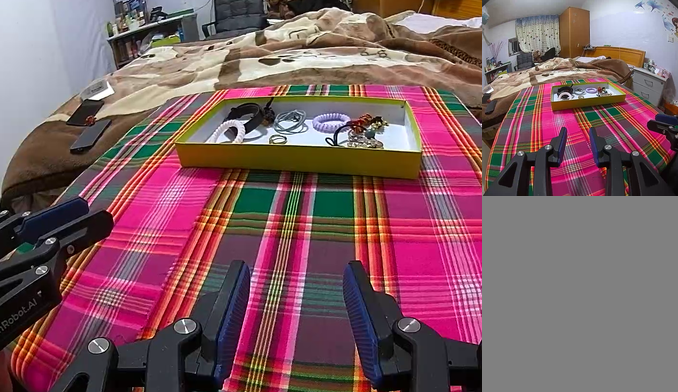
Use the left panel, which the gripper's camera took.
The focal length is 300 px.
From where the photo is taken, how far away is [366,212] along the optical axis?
247 mm

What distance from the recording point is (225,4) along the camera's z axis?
229.9cm

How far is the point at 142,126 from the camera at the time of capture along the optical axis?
0.526 metres

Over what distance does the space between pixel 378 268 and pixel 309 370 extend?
9.3cm

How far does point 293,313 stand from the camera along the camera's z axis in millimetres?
186

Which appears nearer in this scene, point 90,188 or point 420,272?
point 420,272

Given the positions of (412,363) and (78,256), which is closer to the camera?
(412,363)

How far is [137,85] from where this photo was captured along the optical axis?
0.974 meters

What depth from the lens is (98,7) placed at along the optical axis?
2.006 metres

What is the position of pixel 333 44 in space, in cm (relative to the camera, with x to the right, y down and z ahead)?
(35.8, -63.1, 107.0)

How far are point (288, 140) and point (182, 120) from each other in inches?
8.88

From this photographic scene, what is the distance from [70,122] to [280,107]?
0.704 meters

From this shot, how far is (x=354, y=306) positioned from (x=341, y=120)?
35.1 cm

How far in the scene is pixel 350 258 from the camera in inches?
8.36

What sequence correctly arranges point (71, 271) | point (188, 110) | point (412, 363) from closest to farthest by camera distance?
point (412, 363) < point (71, 271) < point (188, 110)

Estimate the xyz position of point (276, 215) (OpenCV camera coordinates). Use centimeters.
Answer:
(3.2, 1.8, 26.9)

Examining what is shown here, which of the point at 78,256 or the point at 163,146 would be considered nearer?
the point at 78,256

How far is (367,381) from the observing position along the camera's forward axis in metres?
0.136

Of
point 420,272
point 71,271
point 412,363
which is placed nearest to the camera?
point 412,363

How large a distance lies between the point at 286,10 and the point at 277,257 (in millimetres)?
2568

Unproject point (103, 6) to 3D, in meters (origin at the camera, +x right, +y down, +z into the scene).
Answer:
(-1.315, -1.645, 2.054)

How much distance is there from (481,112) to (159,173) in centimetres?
74.2

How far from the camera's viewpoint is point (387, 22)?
121.3 cm
